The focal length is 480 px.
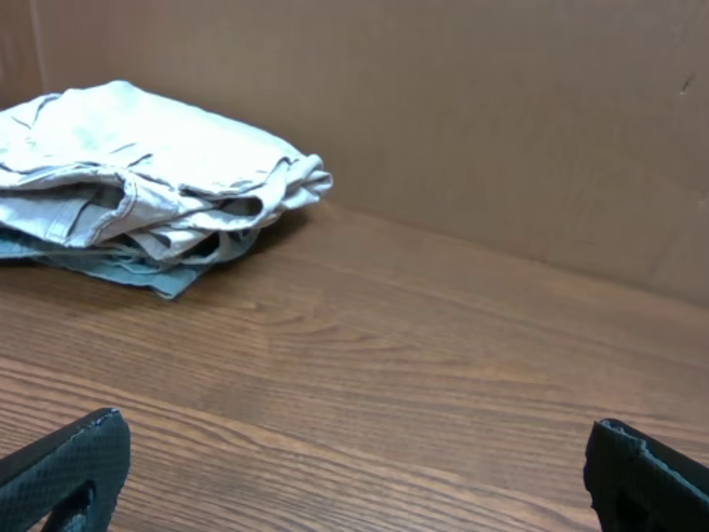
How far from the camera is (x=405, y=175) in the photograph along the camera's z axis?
0.592m

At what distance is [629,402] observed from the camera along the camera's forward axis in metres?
0.410

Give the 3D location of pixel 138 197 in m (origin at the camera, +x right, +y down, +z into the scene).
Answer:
(-0.134, -0.042, 0.298)

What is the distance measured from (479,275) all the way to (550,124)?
0.616 feet

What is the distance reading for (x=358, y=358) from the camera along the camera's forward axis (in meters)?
0.375

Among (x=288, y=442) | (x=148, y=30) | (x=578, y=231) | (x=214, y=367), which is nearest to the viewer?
(x=288, y=442)

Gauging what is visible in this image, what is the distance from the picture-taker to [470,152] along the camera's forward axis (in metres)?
0.565

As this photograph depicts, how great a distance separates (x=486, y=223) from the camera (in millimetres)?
611

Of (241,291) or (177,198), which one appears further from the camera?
(241,291)

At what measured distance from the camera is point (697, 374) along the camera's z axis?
48.0 cm

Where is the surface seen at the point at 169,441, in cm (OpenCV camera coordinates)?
(-10.6, 10.0, 27.4)

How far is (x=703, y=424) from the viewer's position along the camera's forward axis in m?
0.409

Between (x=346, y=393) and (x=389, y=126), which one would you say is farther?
(x=389, y=126)

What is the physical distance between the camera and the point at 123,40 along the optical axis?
55.1 centimetres

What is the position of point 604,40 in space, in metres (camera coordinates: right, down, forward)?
(0.257, -0.231, 0.485)

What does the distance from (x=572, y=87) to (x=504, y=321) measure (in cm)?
26.5

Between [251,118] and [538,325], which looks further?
[251,118]

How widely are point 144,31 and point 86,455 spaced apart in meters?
0.581

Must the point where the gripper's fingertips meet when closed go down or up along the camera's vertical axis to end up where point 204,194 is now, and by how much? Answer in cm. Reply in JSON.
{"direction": "up", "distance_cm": 8.5}

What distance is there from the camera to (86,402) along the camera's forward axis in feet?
0.921

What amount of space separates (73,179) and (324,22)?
32.2 centimetres

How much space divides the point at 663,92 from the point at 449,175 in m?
0.241

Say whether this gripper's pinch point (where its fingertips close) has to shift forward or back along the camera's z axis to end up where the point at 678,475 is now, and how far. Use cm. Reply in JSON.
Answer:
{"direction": "back", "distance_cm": 2.6}

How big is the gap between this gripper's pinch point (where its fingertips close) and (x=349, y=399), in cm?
24.8

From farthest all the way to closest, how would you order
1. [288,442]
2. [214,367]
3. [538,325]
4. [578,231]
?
1. [578,231]
2. [538,325]
3. [214,367]
4. [288,442]

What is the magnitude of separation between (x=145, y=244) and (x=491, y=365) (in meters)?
0.290

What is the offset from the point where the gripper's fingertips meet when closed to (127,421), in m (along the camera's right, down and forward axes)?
(-0.131, 0.056, 0.182)
